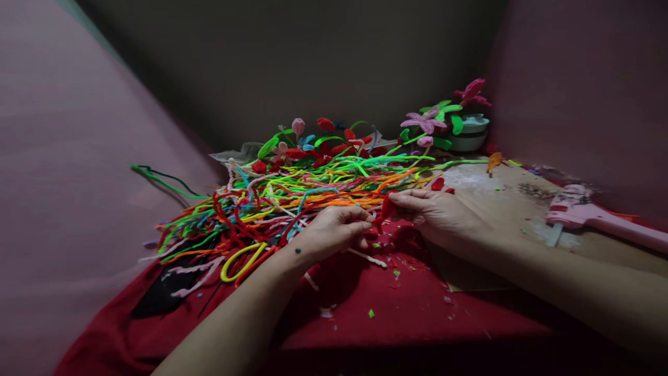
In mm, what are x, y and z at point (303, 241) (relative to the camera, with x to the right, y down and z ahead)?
(-32, 76, 180)

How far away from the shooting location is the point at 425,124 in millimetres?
353

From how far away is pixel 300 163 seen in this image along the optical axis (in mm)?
442

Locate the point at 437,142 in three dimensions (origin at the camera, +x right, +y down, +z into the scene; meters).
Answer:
(0.249, -0.146, 0.385)

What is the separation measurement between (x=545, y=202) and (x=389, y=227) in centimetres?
24.8

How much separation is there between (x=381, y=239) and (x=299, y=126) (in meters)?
0.36

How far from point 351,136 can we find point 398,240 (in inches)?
12.37

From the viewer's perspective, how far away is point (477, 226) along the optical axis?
16.1cm

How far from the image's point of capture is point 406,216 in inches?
9.54

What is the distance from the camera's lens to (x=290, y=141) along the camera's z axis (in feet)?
1.57

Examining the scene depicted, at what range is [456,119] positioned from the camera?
0.35 m

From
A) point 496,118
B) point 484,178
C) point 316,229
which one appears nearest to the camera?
point 316,229

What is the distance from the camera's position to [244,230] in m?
0.32

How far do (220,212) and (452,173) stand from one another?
19.45 inches

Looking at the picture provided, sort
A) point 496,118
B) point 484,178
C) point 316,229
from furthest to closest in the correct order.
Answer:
point 496,118 → point 484,178 → point 316,229

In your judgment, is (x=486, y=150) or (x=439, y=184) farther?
(x=486, y=150)

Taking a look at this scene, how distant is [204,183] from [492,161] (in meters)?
0.71

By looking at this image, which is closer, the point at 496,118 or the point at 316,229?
the point at 316,229

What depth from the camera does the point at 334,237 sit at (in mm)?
181

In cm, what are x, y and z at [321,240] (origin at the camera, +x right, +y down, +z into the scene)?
(-1.3, 7.4, 17.8)

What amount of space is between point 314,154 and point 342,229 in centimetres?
28.3

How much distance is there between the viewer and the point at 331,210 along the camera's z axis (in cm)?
20.7
